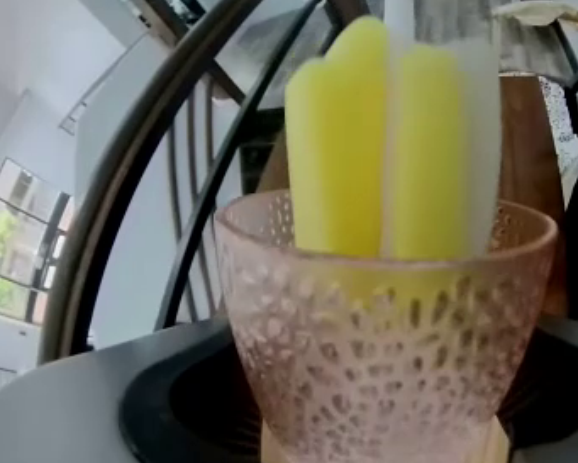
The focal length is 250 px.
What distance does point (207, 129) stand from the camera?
2.200 m

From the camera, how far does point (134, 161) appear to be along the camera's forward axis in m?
0.453

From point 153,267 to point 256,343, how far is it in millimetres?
2267

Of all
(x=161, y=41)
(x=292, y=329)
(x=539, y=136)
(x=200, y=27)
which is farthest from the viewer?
(x=161, y=41)

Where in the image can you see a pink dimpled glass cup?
(383, 348)

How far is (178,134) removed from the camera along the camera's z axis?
2.023 m

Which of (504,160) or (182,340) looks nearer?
(182,340)

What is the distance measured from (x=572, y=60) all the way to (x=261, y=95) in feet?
6.138

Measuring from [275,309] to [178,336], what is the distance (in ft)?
0.139

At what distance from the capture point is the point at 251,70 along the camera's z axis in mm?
2569

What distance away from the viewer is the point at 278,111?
2.034 m

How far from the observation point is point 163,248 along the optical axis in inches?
83.33

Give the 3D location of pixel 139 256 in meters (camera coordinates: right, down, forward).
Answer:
(-1.128, 0.214, 1.962)

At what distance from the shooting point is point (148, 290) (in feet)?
6.734

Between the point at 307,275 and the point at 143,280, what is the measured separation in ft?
7.464

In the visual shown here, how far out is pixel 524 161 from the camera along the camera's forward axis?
28.7cm

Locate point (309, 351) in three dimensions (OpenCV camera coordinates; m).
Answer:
(0.004, 0.034, 0.071)

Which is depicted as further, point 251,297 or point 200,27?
point 200,27
